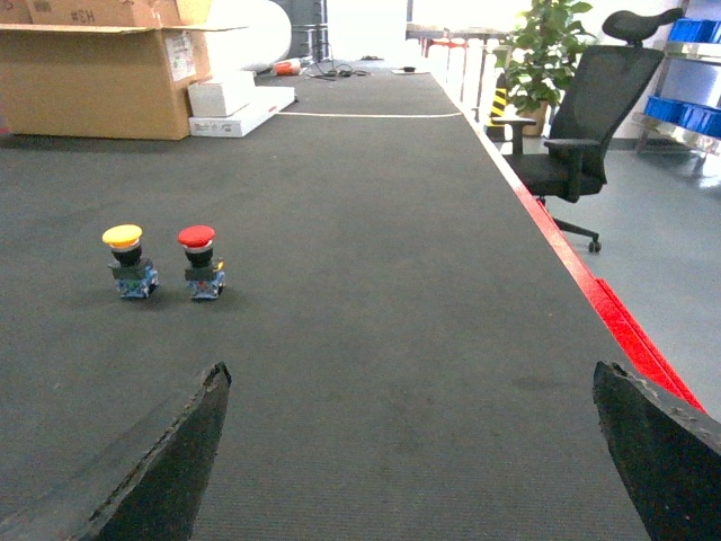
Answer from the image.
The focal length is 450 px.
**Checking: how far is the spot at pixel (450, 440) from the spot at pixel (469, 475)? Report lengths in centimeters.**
3.2 cm

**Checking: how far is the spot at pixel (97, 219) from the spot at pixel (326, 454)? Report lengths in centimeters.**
59.5 cm

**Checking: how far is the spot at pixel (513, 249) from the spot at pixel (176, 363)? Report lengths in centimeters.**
46.3 cm

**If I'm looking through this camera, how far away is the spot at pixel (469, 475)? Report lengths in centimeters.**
32.9 cm

